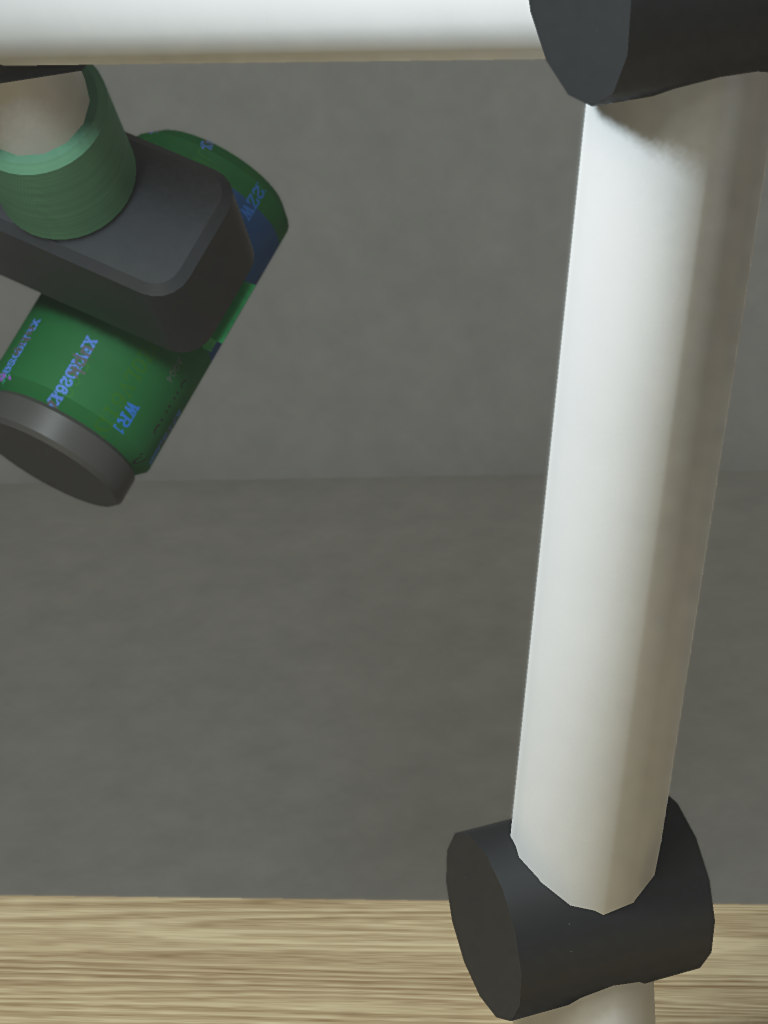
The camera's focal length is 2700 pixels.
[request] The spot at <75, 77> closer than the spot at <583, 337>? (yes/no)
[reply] No.
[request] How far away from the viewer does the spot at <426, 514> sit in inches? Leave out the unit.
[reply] 139.6
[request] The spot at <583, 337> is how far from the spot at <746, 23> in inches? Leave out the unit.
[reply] 3.8
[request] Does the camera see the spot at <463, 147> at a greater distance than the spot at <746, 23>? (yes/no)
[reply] Yes.
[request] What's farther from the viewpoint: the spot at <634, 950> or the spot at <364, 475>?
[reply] spot at <364, 475>
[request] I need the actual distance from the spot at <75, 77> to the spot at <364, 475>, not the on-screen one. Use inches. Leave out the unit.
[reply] 107.2
